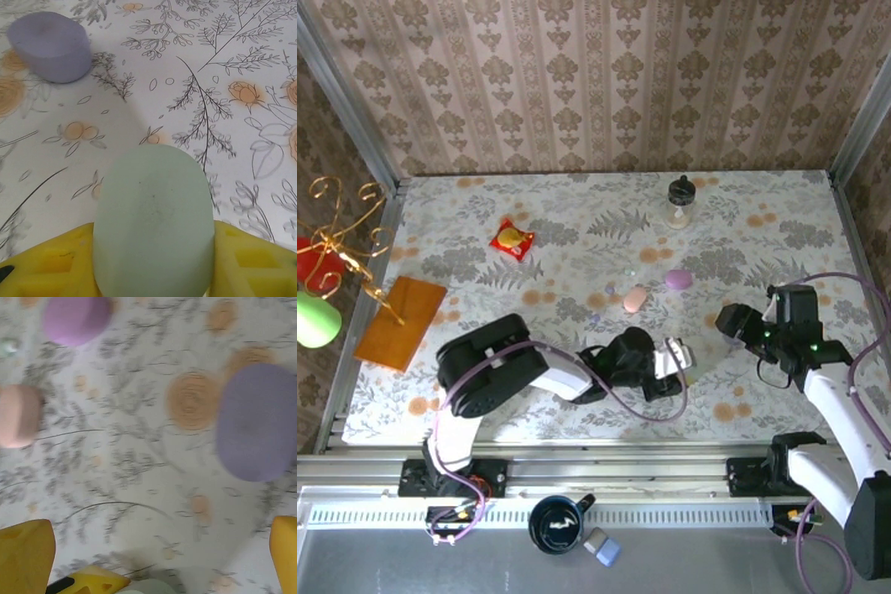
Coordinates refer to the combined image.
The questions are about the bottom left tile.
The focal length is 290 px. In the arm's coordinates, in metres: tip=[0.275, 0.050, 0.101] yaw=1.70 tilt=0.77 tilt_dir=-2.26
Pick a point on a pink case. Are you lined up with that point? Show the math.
Pink case: pixel (16, 415)
Where the gripper would land if it went straight down: (248, 492)
Gap right in the picture ≈ -0.190 m
Gap up in the picture ≈ 0.057 m
Picture right, in the arm's axes = (cos(yaw), sin(yaw)) = (cos(1.70), sin(1.70)) = (-0.129, 0.992)
Picture up, in the arm's axes = (-sin(yaw), cos(yaw)) = (-0.992, -0.129)
Move = gap right × picture right + gap up × picture up = -0.190 × (-0.129, 0.992) + 0.057 × (-0.992, -0.129) = (-0.032, -0.196) m
Goal = tip + move = (0.275, 0.050) + (-0.032, -0.196) = (0.243, -0.146) m
Length of the move = √((-0.032)² + (-0.196)²) = 0.199 m
Lined up (within 0.02 m)? 0.199 ≥ 0.02, so no
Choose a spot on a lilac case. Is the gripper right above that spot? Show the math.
Lilac case: pixel (260, 421)
Where the gripper would land if it went straight down: (248, 492)
Gap right in the picture ≈ 0.016 m
Gap up in the picture ≈ 0.039 m
Picture right, in the arm's axes = (cos(yaw), sin(yaw)) = (cos(1.70), sin(1.70)) = (-0.129, 0.992)
Picture up, in the arm's axes = (-sin(yaw), cos(yaw)) = (-0.992, -0.129)
Move = gap right × picture right + gap up × picture up = 0.016 × (-0.129, 0.992) + 0.039 × (-0.992, -0.129) = (-0.041, 0.011) m
Goal = tip + move = (0.275, 0.050) + (-0.041, 0.011) = (0.234, 0.061) m
Length of the move = √((-0.041)² + 0.011²) = 0.042 m
Lined up (within 0.02 m)? 0.042 ≥ 0.02, so no
